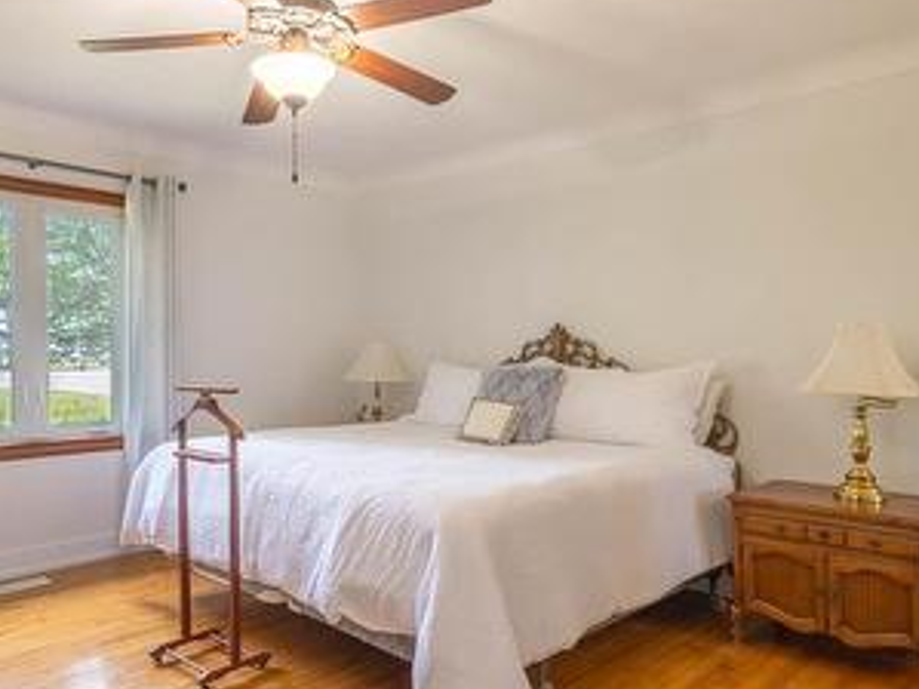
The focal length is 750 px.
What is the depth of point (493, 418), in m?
3.63
